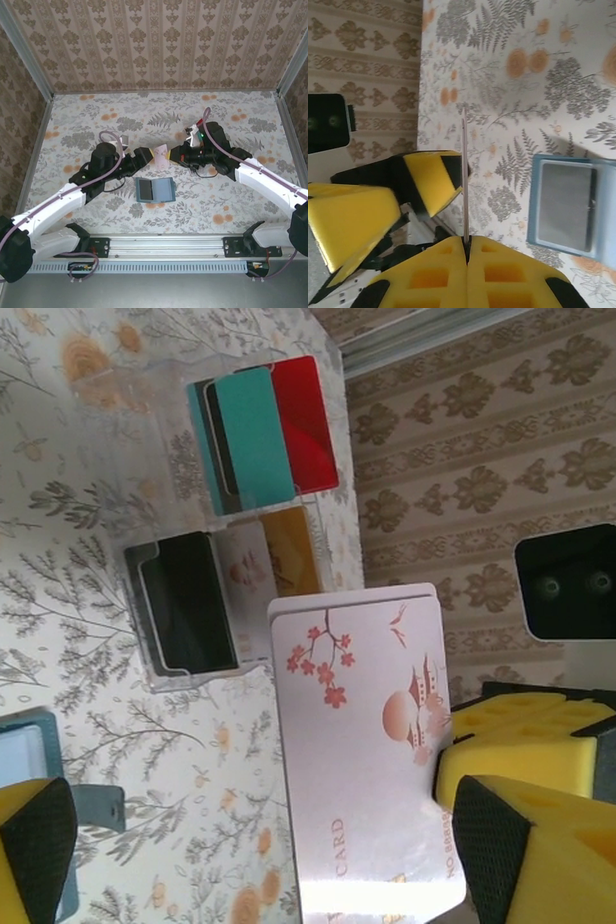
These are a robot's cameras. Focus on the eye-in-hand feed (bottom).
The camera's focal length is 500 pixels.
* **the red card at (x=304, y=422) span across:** 1.3 inches
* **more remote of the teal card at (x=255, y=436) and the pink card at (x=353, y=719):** the teal card
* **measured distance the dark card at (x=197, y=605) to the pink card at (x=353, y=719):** 7.8 inches
